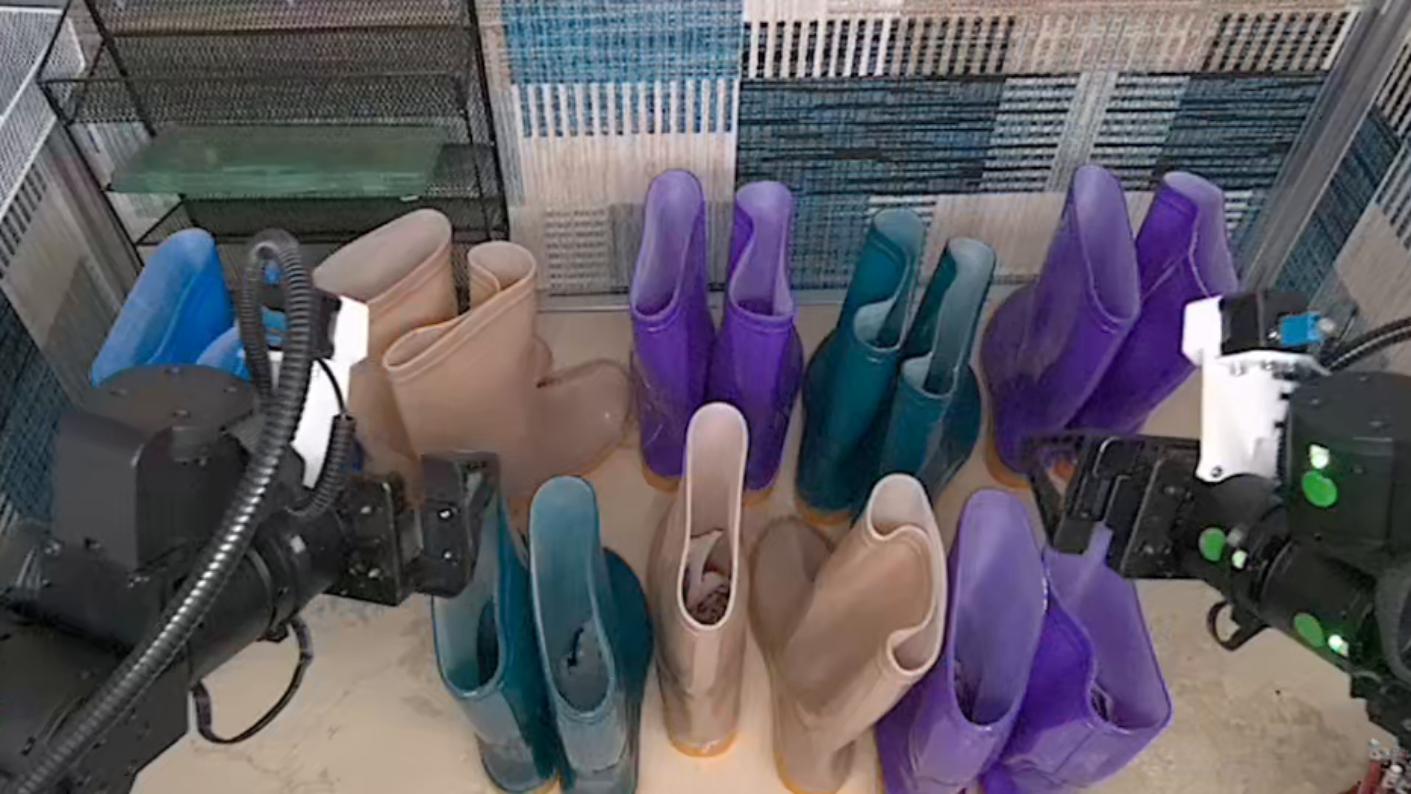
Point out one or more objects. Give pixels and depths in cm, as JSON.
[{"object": "teal boot at back", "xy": [853, 361], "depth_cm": 85.0}]
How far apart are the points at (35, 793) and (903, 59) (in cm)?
93.6
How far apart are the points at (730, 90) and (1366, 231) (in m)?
0.609
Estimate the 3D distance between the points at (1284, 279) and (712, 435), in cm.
76.4
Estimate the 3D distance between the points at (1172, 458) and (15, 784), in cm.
49.7
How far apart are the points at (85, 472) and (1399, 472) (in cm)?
48.0
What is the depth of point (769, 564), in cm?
99.0
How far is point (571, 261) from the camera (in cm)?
123.0
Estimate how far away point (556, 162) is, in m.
1.144
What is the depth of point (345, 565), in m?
0.527
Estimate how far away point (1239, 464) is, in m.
0.560
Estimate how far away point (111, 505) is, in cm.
39.9
